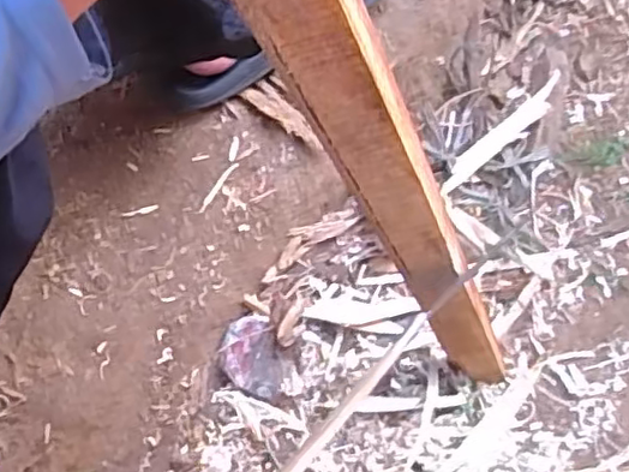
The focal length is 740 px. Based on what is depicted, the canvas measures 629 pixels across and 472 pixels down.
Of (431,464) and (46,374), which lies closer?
(46,374)

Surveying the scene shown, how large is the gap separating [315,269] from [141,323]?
0.183 m

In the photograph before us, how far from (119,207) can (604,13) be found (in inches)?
25.03

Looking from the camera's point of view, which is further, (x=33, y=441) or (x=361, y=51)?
(x=33, y=441)

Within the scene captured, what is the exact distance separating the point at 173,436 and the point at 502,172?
0.448m

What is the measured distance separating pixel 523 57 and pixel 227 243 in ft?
1.427

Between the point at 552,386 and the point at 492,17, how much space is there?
1.406 ft

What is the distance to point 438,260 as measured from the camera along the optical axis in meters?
0.530

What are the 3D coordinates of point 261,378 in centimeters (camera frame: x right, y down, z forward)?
(-5.3, 14.1, 73.4)

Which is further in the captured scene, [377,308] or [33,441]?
[377,308]

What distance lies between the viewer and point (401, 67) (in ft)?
2.542

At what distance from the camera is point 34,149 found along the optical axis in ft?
1.312

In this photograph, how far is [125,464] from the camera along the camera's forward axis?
69.5cm

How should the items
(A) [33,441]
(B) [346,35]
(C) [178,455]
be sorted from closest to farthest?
1. (B) [346,35]
2. (A) [33,441]
3. (C) [178,455]

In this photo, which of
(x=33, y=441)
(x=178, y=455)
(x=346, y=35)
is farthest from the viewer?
(x=178, y=455)

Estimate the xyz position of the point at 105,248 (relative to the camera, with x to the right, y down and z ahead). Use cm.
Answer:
(-19.9, 1.1, 69.3)

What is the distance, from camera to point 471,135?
2.741 feet

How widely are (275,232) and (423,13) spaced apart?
0.294 metres

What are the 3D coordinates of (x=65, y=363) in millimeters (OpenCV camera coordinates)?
(-224, 114, 656)

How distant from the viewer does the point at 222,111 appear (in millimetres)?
732

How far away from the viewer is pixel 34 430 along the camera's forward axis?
642 millimetres

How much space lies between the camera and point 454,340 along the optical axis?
26.73 inches

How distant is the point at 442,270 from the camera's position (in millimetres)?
543
